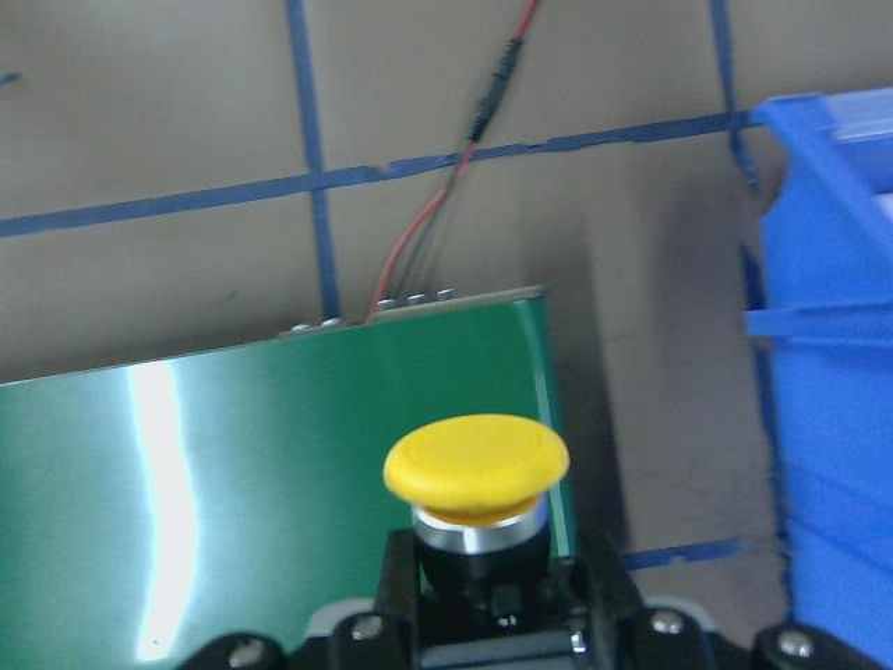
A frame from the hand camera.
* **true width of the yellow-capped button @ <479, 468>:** 41 mm
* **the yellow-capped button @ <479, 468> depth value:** 143 mm
